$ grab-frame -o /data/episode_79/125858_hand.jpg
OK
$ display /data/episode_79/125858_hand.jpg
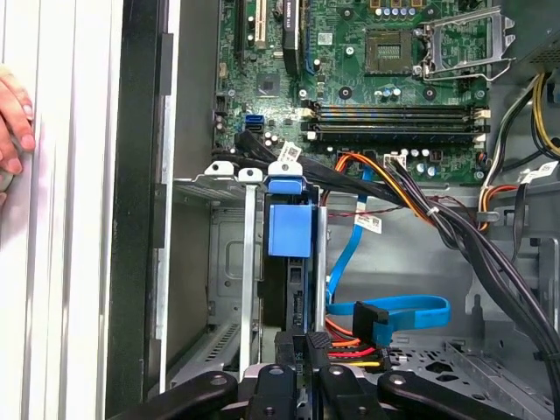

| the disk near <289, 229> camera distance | 177 mm |
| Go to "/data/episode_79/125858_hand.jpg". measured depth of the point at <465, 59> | 309 mm |
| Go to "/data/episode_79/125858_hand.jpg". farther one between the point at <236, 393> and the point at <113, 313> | The point at <113, 313> |
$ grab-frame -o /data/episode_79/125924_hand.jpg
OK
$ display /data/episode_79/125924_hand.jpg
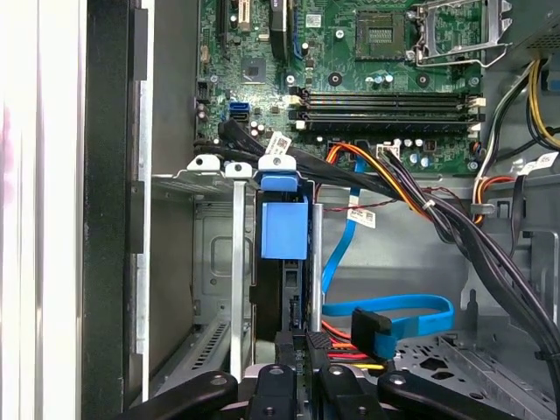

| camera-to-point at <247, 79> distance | 303 mm |
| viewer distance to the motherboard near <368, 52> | 299 mm |
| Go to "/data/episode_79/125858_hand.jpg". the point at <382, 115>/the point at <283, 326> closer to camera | The point at <283, 326> |
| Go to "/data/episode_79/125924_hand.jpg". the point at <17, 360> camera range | 330 mm |
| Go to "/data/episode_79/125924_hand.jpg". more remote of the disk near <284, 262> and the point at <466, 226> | The point at <466, 226> |
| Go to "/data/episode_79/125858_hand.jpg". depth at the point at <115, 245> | 166 mm |
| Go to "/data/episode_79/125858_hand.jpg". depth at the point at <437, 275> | 324 mm |
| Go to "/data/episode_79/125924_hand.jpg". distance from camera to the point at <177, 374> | 204 mm |
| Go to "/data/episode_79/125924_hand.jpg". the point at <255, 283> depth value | 167 mm |
